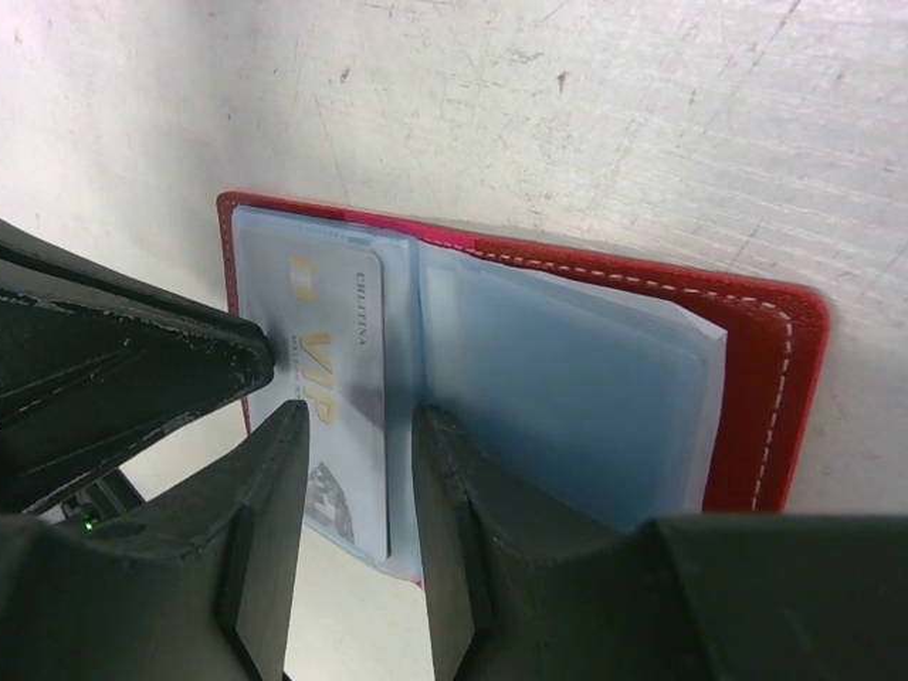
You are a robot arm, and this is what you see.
<question>Which horizontal direction in the frame should the gripper slide to line up with the pale credit card?
A) left
B) right</question>
<answer>A</answer>
<question>Which horizontal direction in the frame leads the pale credit card to the red cover at (771, 312)?
A) right
B) left</question>
<answer>A</answer>
<question>How does the red cover at (771, 312) compare with the pale credit card in distance from the camera? Pick farther or closer.
A) farther
B) closer</question>
<answer>B</answer>
